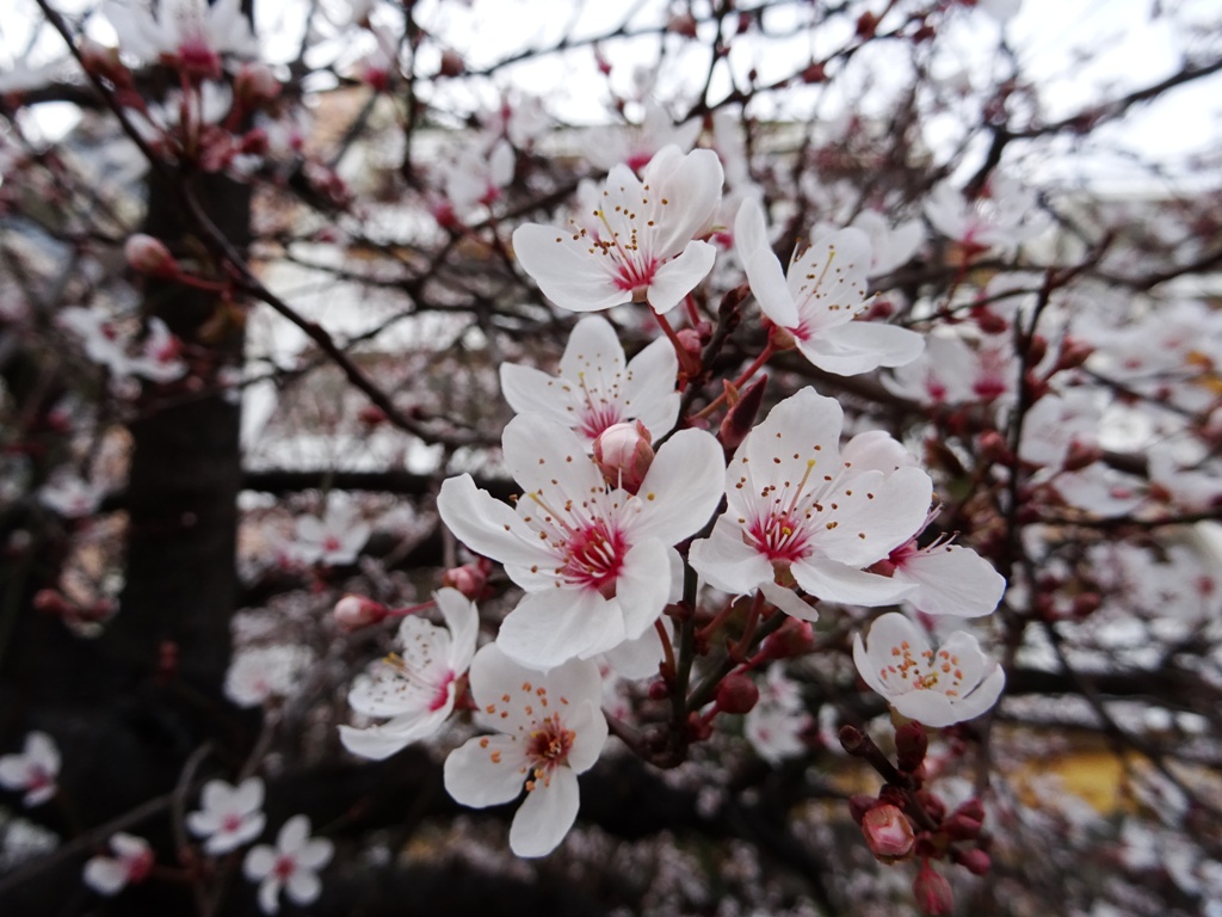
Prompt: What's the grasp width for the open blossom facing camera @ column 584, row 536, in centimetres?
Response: 2.1 centimeters

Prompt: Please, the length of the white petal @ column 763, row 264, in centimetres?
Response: 1.1 centimeters

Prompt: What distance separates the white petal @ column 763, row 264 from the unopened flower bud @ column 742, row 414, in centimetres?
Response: 1.2 centimeters

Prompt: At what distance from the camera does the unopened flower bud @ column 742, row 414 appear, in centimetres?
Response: 7.0 centimeters

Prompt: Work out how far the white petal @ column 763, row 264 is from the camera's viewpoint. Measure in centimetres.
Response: 7.0 centimeters

